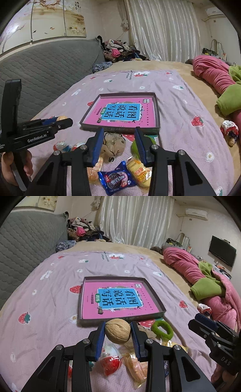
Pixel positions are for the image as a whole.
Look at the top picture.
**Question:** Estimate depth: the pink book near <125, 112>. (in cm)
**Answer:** 39.7 centimeters

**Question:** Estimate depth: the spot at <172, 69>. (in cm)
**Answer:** 88.2 centimeters

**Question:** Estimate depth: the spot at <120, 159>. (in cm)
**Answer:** 22.3 centimeters

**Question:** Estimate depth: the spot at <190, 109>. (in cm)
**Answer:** 32.2 centimeters

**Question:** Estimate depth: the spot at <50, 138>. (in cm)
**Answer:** 10.3 centimeters

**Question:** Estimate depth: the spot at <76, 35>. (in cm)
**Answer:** 110.7 centimeters

